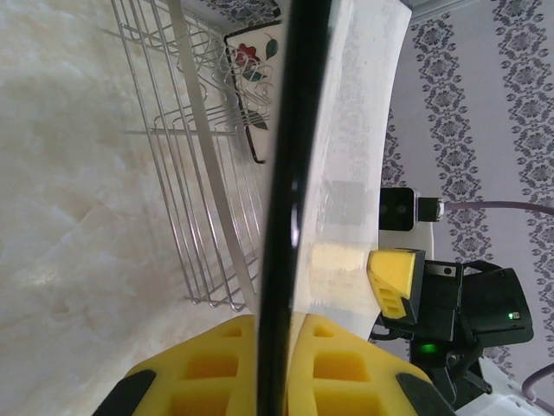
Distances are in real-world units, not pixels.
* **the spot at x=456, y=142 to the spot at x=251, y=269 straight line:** 18.6 inches
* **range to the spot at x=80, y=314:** 11.0 inches
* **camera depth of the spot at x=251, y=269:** 21.2 inches
